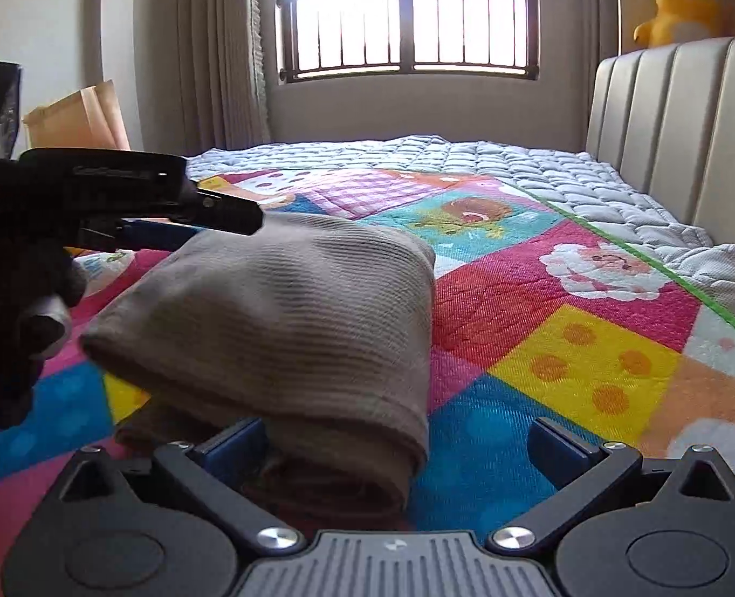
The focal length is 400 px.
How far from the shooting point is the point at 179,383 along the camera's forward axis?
143 millimetres

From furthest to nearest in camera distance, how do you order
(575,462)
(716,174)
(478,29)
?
(478,29) > (716,174) > (575,462)

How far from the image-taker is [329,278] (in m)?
0.185

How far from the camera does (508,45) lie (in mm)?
1626

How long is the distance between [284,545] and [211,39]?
2391 millimetres

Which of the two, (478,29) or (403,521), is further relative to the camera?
(478,29)

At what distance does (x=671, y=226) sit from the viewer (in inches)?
16.12

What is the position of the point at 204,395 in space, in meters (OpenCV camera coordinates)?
(-0.064, 0.037, 0.145)

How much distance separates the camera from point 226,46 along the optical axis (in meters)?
1.761

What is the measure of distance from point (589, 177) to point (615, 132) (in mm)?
224

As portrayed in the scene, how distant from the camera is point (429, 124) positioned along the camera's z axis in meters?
1.834

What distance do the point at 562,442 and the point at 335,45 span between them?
7.400ft

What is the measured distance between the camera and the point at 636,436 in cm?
15.7

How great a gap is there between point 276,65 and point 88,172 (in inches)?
85.62

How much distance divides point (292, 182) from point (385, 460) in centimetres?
60.7

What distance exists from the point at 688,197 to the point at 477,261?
425mm

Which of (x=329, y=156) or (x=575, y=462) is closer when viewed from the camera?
(x=575, y=462)

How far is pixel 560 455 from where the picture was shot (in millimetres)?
100

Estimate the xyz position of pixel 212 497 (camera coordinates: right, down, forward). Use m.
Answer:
(-0.030, 0.037, 0.066)

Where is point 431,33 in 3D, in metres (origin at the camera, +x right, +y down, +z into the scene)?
(0.295, -1.352, 1.707)

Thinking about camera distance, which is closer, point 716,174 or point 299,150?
point 716,174

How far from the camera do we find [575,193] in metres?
0.577

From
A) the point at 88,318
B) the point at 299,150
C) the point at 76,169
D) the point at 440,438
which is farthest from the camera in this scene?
the point at 299,150
